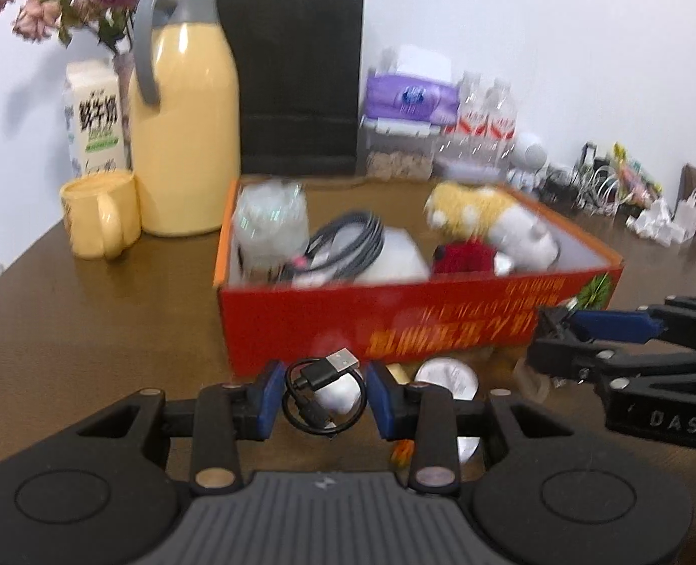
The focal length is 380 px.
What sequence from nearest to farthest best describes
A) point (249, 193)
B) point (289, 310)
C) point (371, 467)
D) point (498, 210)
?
point (371, 467) < point (289, 310) < point (249, 193) < point (498, 210)

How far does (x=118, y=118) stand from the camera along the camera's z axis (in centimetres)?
41.8

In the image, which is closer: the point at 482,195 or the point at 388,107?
the point at 482,195

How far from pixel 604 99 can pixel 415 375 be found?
84.4 cm

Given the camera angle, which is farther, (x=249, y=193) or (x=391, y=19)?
(x=391, y=19)

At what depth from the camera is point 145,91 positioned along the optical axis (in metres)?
0.306

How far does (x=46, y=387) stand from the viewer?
0.191 metres

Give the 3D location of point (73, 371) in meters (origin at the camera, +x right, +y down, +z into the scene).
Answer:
(-0.194, 0.065, 0.210)

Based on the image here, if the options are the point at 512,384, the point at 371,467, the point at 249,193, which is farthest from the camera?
the point at 249,193

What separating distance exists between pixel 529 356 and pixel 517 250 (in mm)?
157

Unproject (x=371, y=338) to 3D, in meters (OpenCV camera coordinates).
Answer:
(0.014, 0.035, 0.231)

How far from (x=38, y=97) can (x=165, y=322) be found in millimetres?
621

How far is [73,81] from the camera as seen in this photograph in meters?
0.347

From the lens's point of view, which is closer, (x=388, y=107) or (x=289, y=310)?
(x=289, y=310)

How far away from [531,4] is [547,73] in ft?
0.503

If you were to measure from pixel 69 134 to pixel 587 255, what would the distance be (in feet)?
2.151

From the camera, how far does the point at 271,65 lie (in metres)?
0.463

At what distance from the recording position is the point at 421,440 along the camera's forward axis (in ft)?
0.247

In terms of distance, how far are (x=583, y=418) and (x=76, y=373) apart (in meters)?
0.355

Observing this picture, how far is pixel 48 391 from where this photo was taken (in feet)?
0.624

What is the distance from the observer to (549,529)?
43mm

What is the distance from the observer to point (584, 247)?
0.313 meters

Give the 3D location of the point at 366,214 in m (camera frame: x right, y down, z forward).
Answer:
(0.014, -0.051, 0.280)
